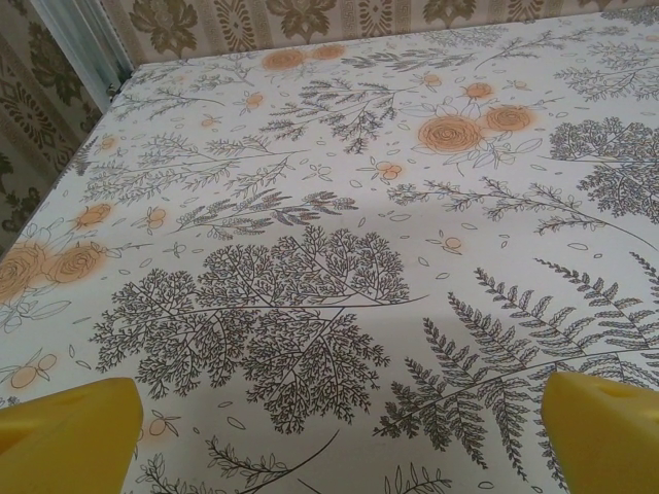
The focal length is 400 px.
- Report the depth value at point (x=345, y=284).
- 0.198 meters
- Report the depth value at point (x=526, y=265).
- 0.191 meters
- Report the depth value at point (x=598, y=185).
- 0.217 meters
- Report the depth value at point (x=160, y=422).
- 0.166 meters
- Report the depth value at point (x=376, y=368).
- 0.168 meters
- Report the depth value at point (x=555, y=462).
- 0.138 meters
